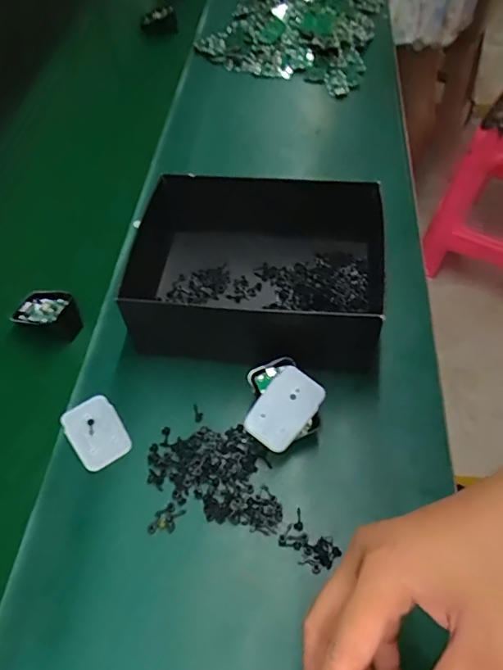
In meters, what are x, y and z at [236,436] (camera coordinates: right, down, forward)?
(-0.013, 0.089, 0.456)

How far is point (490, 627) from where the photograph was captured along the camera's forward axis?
0.23 m

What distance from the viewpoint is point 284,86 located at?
2.841 ft

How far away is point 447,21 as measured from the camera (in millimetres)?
1371

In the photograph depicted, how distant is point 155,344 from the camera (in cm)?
49.8

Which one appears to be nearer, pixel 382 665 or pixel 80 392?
pixel 382 665

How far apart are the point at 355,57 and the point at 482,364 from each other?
45.08 inches

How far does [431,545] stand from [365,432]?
220 millimetres

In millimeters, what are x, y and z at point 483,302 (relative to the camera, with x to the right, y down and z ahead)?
(705, -98, 1574)

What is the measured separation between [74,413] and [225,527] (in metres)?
0.17

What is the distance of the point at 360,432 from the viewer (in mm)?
459

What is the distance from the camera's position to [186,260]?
1.948 feet

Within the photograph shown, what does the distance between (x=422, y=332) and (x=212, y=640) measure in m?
0.32

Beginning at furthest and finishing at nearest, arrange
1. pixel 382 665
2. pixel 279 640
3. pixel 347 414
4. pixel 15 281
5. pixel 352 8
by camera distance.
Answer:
pixel 352 8 > pixel 15 281 > pixel 347 414 > pixel 279 640 > pixel 382 665

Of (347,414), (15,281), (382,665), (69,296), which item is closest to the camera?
(382,665)

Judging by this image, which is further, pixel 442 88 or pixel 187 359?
pixel 442 88

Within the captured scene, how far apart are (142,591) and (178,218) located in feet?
1.26

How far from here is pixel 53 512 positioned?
418 mm

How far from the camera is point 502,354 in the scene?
1659 mm

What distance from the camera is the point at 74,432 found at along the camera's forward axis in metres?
0.46

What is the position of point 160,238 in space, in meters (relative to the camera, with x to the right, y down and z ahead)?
(-0.101, -0.107, 0.576)

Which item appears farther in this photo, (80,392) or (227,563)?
(80,392)

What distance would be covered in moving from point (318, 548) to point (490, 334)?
56.37 inches
